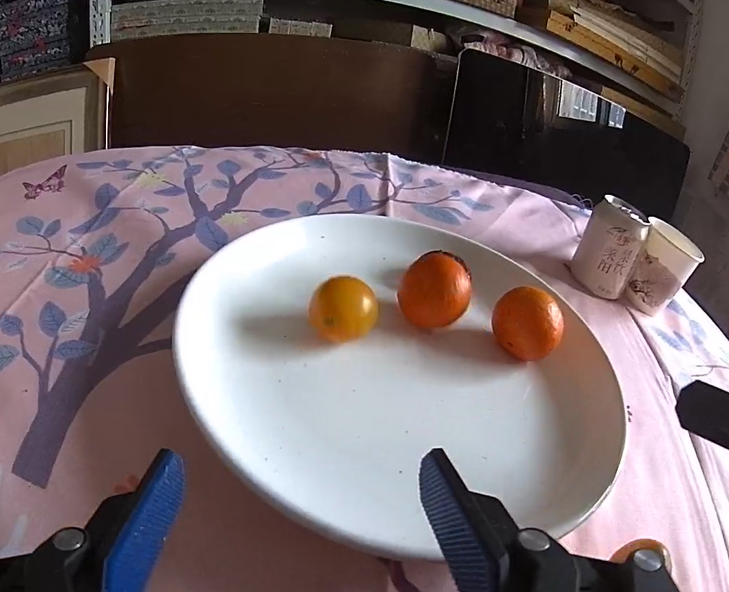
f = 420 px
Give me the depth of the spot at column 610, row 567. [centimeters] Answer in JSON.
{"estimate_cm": 7}

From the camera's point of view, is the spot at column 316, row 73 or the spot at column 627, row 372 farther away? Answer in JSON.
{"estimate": "spot at column 316, row 73"}

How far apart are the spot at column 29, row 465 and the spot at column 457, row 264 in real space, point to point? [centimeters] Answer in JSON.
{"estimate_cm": 27}

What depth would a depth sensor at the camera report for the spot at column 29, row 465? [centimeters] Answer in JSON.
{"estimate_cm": 14}

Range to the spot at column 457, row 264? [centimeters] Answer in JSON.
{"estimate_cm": 26}

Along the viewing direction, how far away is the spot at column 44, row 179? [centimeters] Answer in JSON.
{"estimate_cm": 37}

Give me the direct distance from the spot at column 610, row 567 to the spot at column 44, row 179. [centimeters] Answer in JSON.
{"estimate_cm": 56}

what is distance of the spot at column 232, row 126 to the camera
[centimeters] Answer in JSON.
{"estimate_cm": 97}

